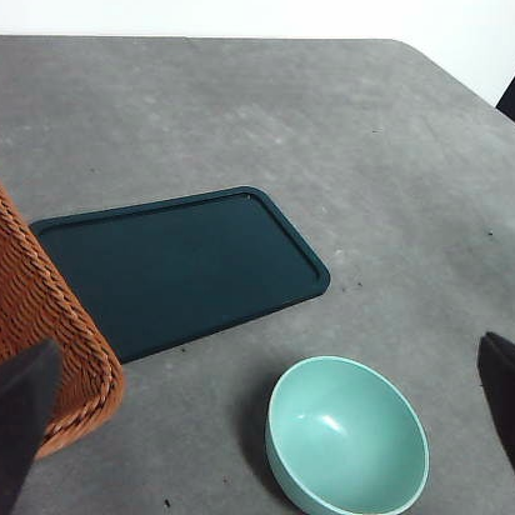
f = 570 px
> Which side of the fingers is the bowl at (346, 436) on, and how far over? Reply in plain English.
The side-to-side move that centers the gripper on the bowl is 6 cm to the right.
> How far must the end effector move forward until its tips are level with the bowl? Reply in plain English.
The axial distance from the jaws to the bowl is 26 cm.
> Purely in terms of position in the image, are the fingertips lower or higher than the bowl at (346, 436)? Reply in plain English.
The fingertips are higher in the image.
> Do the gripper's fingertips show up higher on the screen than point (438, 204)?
No.
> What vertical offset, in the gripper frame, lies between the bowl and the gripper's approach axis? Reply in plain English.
The TCP, moving up or down in the tool frame to center on the bowl, needs to go 25 cm down.
